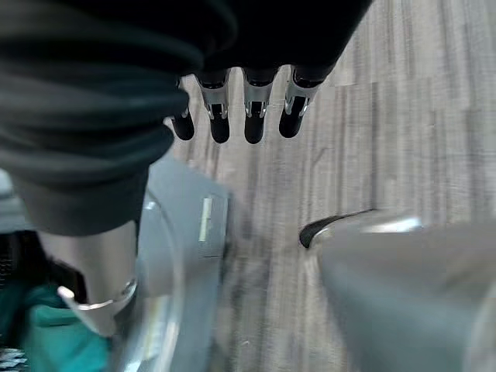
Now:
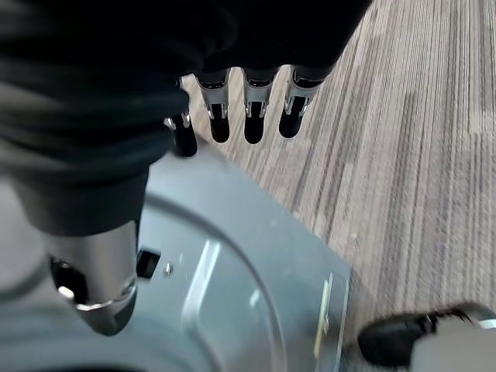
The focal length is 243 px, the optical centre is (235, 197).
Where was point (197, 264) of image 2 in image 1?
hidden
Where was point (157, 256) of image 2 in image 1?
hidden
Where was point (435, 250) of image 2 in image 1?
[280, 173]
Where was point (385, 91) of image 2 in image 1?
hidden
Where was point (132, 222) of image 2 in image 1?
on the gripper
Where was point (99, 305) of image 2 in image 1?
on the gripper
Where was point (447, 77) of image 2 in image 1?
hidden
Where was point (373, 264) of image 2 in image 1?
[246, 190]
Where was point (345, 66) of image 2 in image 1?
hidden
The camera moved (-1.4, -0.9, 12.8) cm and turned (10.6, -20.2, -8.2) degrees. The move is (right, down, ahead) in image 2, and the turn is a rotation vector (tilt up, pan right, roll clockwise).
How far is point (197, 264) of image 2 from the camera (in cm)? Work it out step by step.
In image 1: hidden, so can't triangulate
Depth by eye ≈ 15.3 cm
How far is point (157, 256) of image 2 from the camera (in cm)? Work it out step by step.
In image 1: hidden, so can't triangulate
Depth by eye ≈ 13.5 cm
